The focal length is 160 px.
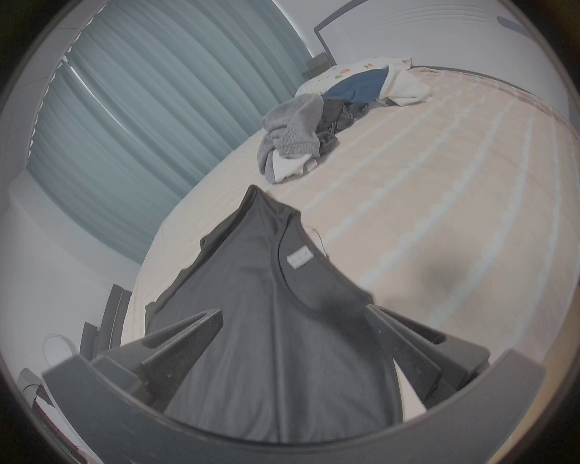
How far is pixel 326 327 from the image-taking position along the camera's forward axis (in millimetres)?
144

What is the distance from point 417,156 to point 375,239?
169mm

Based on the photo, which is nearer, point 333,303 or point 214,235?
point 333,303

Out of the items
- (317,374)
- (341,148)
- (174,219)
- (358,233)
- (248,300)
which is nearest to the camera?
(317,374)

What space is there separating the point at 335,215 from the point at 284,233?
84 mm

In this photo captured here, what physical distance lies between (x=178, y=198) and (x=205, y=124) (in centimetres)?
81.0

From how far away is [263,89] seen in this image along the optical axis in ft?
3.439

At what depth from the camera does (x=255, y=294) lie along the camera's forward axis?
0.711 feet

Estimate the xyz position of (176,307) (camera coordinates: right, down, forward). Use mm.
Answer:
(-269, 180, 303)

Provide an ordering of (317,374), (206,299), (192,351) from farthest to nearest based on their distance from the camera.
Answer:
1. (206,299)
2. (317,374)
3. (192,351)

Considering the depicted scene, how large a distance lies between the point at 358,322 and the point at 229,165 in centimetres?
91.3

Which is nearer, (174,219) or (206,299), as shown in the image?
(206,299)

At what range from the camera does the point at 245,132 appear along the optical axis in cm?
125.4

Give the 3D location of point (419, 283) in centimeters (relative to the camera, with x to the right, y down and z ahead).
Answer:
(12.6, 4.9, 12.0)

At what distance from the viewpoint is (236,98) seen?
3.404ft

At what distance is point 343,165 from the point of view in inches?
10.81

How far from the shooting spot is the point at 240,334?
0.623ft

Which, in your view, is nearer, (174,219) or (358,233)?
(358,233)

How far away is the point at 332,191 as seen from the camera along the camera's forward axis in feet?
0.830

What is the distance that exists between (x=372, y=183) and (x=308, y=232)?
124mm

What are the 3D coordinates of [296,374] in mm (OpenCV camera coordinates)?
(7, 144, 126)

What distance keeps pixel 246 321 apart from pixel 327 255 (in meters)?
0.145

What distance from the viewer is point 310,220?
0.242m
